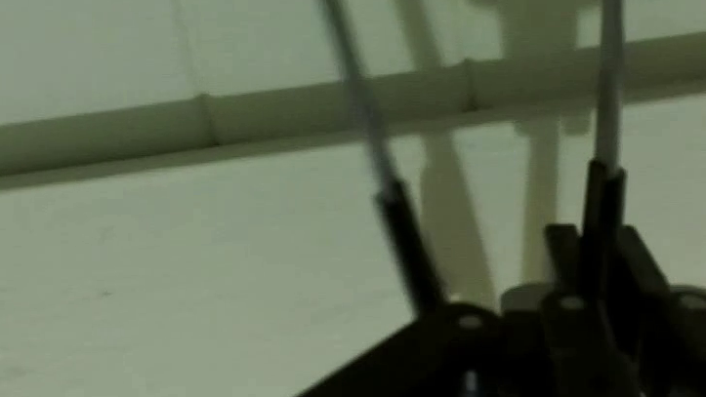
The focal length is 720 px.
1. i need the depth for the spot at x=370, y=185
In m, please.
It's 0.214 m away.
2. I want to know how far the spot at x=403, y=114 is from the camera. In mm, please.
The camera is 227 mm from the spot at x=403, y=114.
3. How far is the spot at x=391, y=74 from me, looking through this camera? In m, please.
It's 0.223 m away.
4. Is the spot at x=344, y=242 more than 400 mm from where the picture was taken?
no
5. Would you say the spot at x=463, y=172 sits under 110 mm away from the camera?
no
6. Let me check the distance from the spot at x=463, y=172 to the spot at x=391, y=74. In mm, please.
Around 39 mm, point to point.
